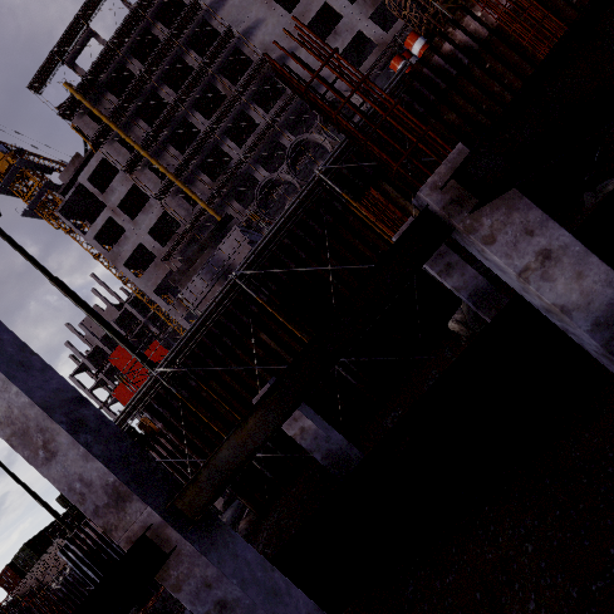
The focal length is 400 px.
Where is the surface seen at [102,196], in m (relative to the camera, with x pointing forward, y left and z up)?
(40.37, 19.82, 10.81)

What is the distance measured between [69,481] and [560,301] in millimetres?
5539

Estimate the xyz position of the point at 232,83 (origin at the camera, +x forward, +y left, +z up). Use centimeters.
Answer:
(4140, 750, 2296)

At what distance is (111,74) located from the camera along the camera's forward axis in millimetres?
37316

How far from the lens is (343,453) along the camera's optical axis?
30.6 feet

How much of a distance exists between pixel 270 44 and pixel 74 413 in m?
40.3

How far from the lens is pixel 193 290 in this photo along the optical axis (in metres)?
17.8

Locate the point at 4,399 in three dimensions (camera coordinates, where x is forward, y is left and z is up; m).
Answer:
(4.76, 3.38, -1.04)

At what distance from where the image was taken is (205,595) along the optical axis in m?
4.56

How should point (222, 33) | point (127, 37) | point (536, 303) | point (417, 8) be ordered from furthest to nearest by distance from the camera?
point (127, 37), point (222, 33), point (417, 8), point (536, 303)

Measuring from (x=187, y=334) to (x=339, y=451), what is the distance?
6.48 metres

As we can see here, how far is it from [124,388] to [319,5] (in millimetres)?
58721

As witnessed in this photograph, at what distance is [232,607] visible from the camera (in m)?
4.52

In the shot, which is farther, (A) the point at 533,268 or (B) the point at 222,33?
(B) the point at 222,33

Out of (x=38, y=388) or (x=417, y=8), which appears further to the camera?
(x=417, y=8)

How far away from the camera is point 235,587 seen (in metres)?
4.49

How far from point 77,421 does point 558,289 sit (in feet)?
17.7

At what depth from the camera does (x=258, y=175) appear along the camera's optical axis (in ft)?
124

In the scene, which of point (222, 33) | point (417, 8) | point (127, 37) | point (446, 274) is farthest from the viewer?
point (127, 37)

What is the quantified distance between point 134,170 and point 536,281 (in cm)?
4222

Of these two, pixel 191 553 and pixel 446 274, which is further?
pixel 446 274

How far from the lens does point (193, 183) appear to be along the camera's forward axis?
38.7 meters

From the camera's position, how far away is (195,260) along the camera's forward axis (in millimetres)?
18461
